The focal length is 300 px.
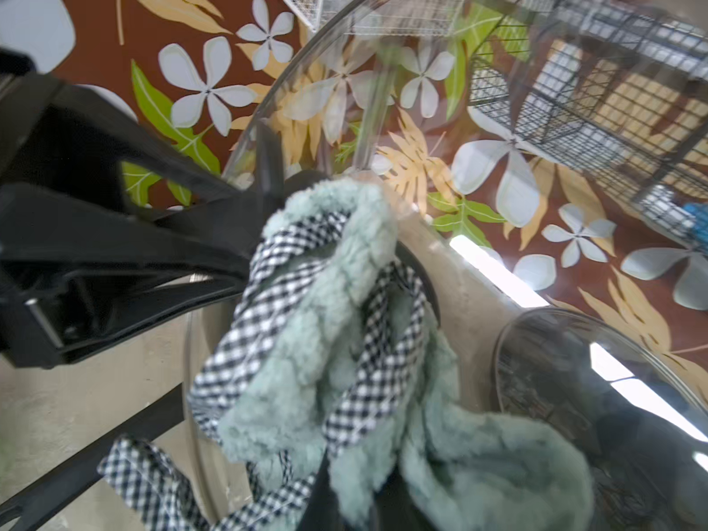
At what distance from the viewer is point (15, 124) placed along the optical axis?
86mm

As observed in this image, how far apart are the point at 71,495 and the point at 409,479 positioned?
276 mm

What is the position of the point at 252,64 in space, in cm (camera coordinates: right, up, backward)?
(-17.1, 31.3, -49.7)

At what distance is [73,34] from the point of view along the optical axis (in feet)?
1.152

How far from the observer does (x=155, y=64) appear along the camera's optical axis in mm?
417

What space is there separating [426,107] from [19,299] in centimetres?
67.3

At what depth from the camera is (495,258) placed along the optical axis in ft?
1.994

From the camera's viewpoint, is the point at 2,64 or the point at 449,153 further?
the point at 449,153

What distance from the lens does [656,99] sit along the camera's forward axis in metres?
0.362

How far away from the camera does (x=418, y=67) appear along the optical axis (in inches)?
23.84

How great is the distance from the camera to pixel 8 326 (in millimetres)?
87

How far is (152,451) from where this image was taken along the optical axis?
3.75 inches

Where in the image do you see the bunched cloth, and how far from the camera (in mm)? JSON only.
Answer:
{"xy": [321, 321], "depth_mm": 68}

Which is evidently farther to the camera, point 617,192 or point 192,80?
point 192,80

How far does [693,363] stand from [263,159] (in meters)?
0.619

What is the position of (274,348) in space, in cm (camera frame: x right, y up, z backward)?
(-1.9, -1.8, -7.0)

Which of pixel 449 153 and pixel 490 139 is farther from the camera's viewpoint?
pixel 449 153

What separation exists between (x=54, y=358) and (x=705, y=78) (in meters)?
0.554
